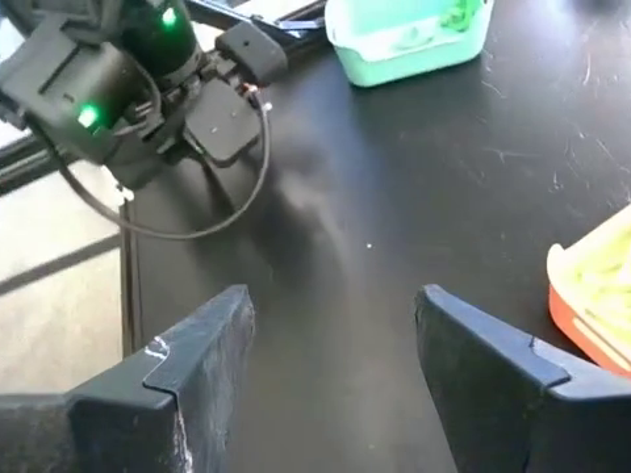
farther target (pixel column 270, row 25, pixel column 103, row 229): pixel column 103, row 229
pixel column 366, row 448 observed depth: 0.27 m
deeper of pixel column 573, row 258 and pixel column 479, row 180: pixel column 479, row 180
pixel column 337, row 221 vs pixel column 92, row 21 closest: pixel column 92, row 21
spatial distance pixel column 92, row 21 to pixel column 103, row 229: 1.66 m
